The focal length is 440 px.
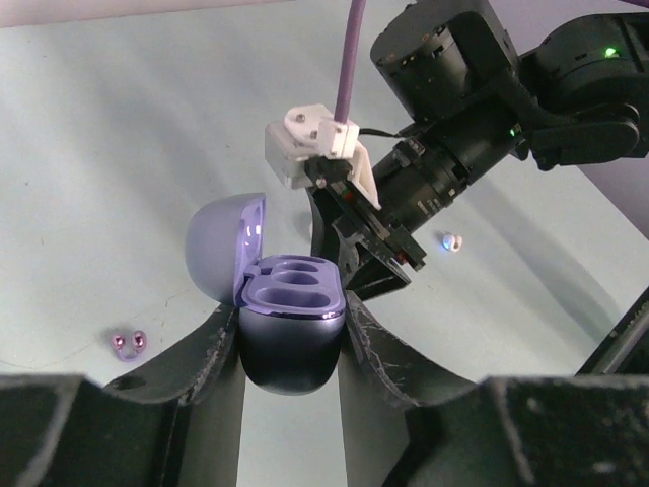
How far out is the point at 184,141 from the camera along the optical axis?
502 mm

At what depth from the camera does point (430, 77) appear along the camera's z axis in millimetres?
263

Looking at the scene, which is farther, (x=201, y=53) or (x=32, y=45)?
(x=201, y=53)

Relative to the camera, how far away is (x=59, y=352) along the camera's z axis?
346 mm

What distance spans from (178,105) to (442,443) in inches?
21.64

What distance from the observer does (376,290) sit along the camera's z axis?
35.8 centimetres

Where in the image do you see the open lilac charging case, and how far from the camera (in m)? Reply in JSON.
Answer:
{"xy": [289, 295], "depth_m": 0.113}

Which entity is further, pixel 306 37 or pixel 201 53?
pixel 306 37

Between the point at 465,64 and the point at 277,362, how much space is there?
0.229 metres

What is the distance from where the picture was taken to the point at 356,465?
0.323 ft

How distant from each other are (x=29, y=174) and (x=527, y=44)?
33.27 inches

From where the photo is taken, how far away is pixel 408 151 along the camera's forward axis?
30.5cm

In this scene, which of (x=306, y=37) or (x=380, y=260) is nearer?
(x=380, y=260)

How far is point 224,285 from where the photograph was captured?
0.367 feet

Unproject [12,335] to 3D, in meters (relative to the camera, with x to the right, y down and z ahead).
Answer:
(-0.255, 0.075, 0.339)

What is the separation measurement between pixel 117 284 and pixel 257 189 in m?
0.191

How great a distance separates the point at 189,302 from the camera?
40.9cm

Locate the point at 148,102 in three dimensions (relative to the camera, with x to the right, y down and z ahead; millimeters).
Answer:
(-212, -169, 511)
